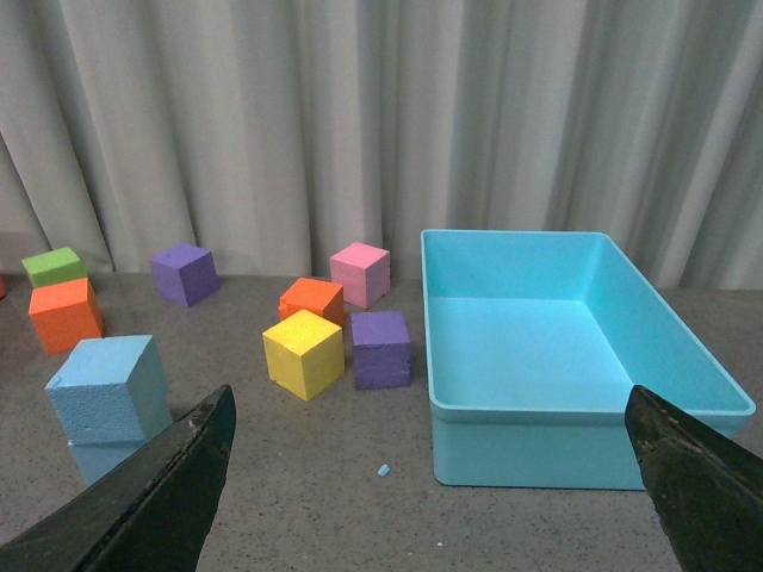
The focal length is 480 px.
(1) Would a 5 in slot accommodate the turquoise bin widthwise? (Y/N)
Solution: N.
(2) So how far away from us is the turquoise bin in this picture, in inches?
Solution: 14.6
